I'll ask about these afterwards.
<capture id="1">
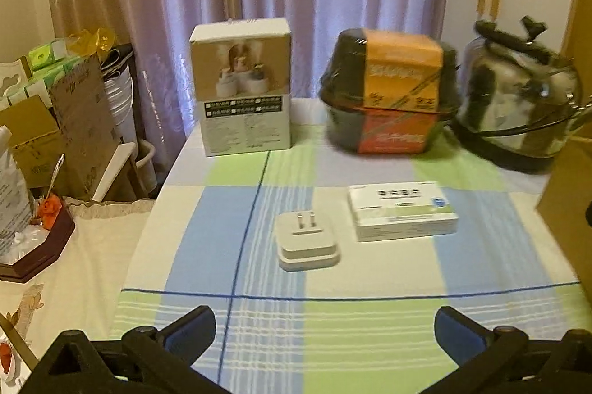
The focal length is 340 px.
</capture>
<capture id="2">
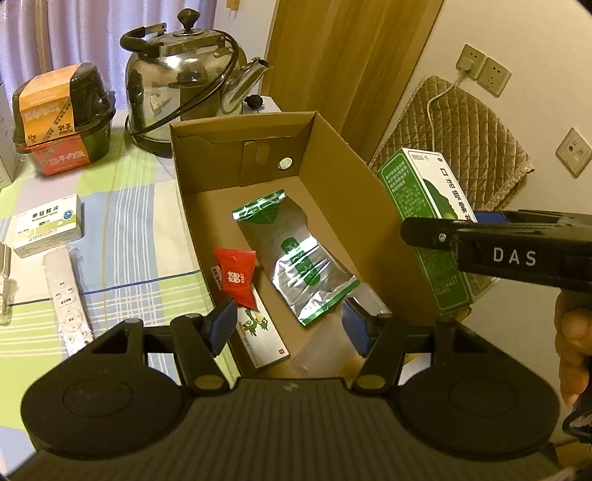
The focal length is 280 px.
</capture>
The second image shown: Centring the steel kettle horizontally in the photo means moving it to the right.
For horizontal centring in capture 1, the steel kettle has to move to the left.
